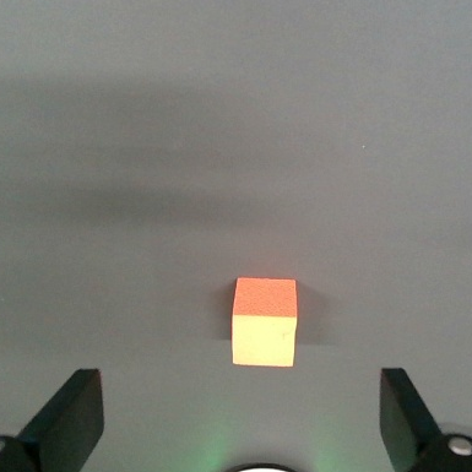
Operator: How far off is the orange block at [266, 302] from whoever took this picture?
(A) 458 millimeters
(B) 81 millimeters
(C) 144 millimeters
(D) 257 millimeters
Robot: A
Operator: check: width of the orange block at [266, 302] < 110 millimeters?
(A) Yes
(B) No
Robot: A
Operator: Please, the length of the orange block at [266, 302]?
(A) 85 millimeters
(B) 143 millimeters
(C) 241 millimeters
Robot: A
